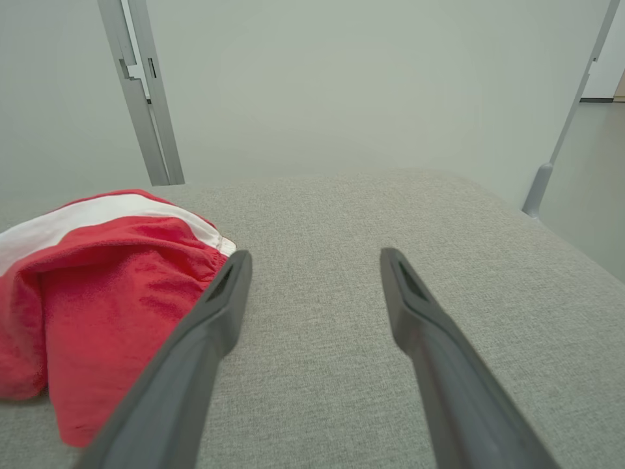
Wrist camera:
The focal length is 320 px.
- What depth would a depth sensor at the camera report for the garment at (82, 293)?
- 16.3 centimetres
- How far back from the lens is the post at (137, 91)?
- 62.2 centimetres
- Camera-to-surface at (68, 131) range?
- 63.7 centimetres
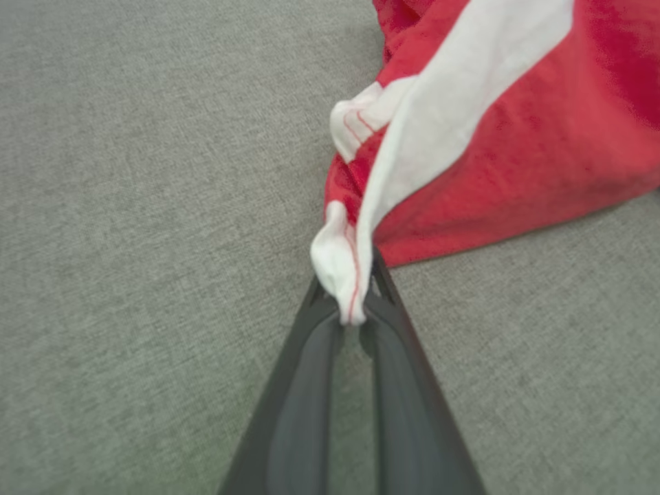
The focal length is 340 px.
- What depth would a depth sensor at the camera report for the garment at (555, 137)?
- 9.2 centimetres
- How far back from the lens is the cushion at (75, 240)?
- 10.5 centimetres
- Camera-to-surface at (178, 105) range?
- 13.4 centimetres
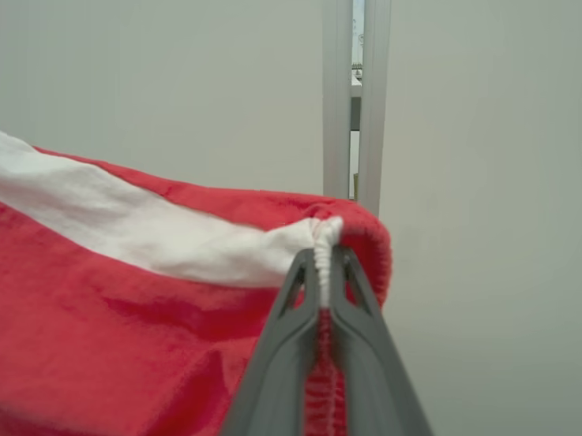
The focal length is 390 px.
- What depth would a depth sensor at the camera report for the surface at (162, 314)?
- 14.6 centimetres
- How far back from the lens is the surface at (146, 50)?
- 60.0 centimetres
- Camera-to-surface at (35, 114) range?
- 69.4 centimetres
